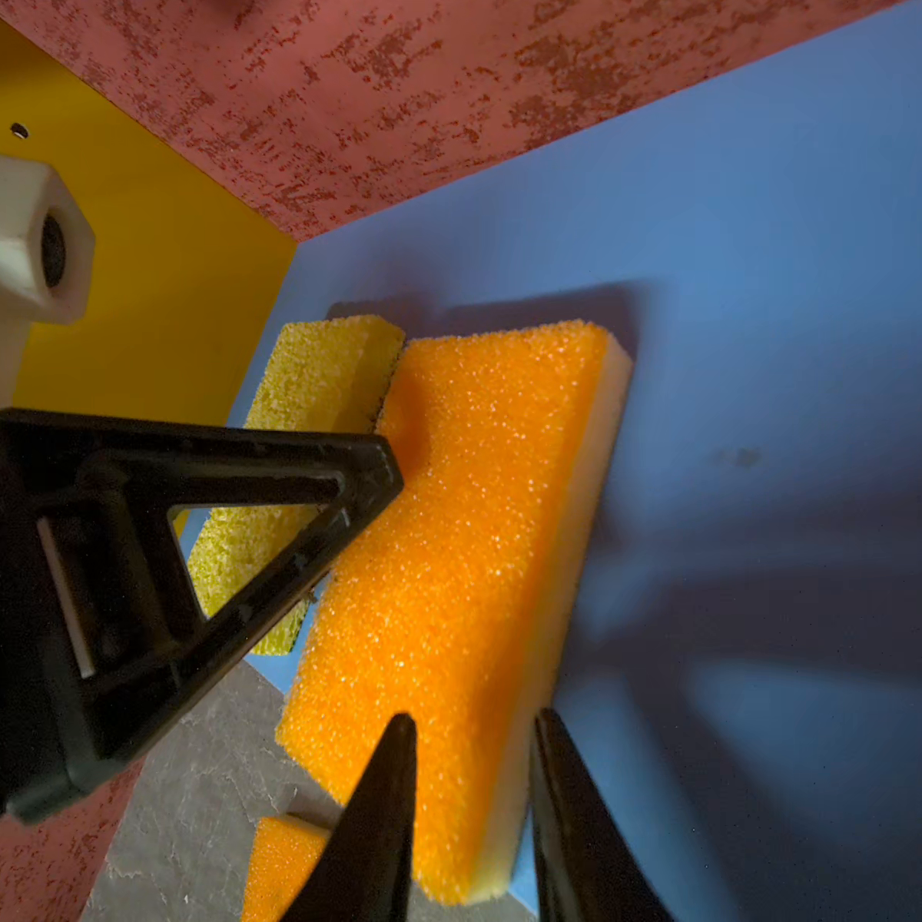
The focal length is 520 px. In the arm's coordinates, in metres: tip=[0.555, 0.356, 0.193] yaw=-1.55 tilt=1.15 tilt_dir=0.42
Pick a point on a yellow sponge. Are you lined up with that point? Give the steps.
Yellow sponge: pixel (310, 382)
Where the gripper would land if it went straight down: (497, 748)
Offset right in the picture ≈ -0.088 m
Offset up in the picture ≈ 0.124 m
Picture right, in the arm's axes = (cos(yaw), sin(yaw)) = (cos(-1.55), sin(-1.55)) = (0.021, -1.000)
Picture up, in the arm's axes = (-sin(yaw), cos(yaw)) = (1.000, 0.021)
Move = offset right * picture right + offset up * picture up = -0.088 * (0.021, -1.000) + 0.124 * (1.000, 0.021) = (0.122, 0.091) m
Target = tip + move = (0.555, 0.356) + (0.122, 0.091) = (0.677, 0.447) m
Length of the move = sqrt(0.122^2 + 0.091^2) = 0.152 m
Lined up (within 0.02 m)? 0.152 >= 0.02, so no
